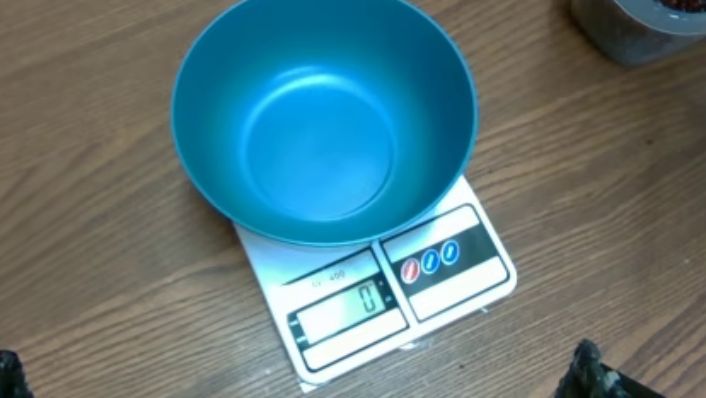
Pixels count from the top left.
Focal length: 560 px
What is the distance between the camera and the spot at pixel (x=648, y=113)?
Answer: around 43.5 cm
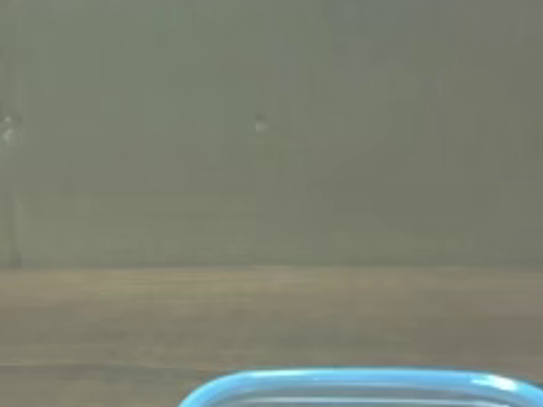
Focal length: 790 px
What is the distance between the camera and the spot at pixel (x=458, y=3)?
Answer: around 58.2 cm
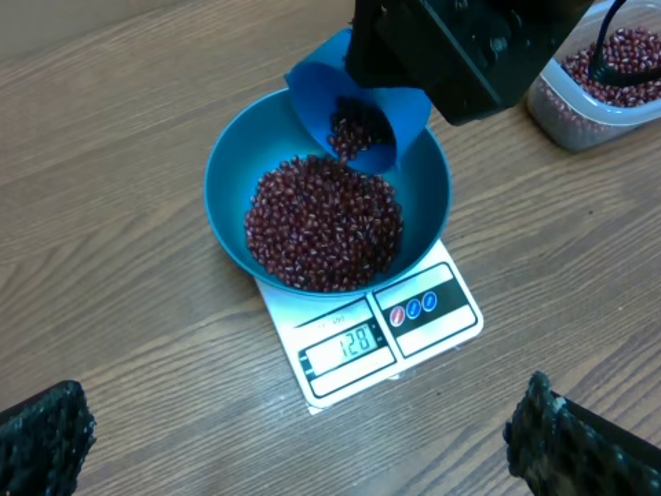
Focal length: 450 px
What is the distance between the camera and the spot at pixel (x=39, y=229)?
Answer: around 39.4 cm
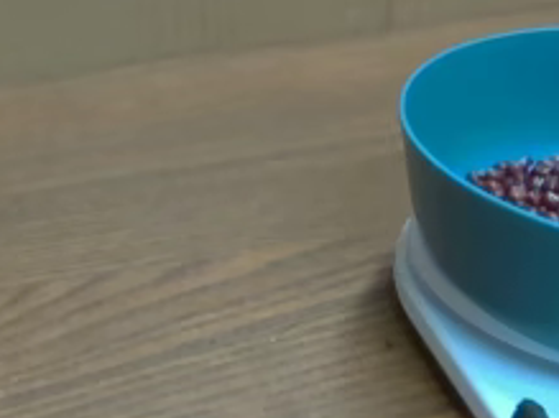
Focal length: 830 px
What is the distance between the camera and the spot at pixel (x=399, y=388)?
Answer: around 34.2 cm
